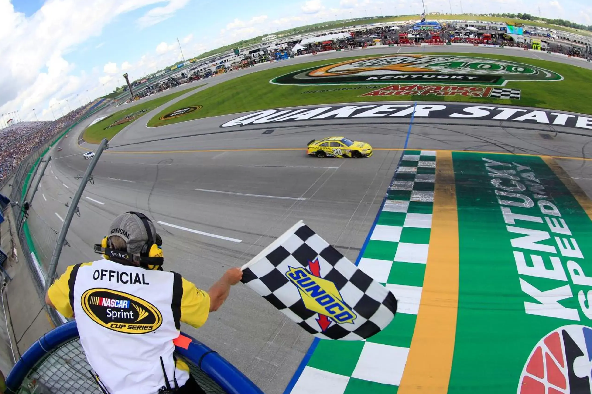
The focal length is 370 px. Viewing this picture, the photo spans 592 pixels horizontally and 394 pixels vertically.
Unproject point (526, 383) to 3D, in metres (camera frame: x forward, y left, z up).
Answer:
(6.34, -4.00, -3.23)

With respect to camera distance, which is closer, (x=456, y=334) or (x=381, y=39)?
(x=456, y=334)

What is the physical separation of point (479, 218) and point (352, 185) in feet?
16.6

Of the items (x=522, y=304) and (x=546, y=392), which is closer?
(x=546, y=392)

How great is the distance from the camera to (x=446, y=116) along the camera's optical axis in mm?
22188

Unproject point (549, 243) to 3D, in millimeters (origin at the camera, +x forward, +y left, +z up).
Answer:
(10022, -6993, -1274)

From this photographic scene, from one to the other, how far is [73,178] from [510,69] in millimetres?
37126

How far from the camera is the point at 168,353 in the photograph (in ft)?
6.87

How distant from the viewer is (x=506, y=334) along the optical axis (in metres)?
7.32

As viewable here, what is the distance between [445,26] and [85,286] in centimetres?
8328

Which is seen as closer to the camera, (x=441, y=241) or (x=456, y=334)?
(x=456, y=334)

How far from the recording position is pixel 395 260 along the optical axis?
32.3 ft

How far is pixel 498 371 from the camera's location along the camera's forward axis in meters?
6.61

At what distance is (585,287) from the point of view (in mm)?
8382

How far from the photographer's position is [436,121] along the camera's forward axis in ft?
70.4

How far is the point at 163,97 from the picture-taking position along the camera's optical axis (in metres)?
56.3

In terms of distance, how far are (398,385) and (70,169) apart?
31.1m

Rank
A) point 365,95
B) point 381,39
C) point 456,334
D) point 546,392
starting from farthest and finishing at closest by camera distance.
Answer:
point 381,39
point 365,95
point 456,334
point 546,392

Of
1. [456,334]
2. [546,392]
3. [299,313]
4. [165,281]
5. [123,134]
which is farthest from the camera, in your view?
[123,134]

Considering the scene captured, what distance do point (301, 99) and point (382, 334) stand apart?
87.6 ft

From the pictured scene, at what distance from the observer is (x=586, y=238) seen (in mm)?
10188

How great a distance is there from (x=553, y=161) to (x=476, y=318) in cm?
1133

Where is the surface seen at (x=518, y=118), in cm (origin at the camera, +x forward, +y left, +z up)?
(2110, -1295, 457)
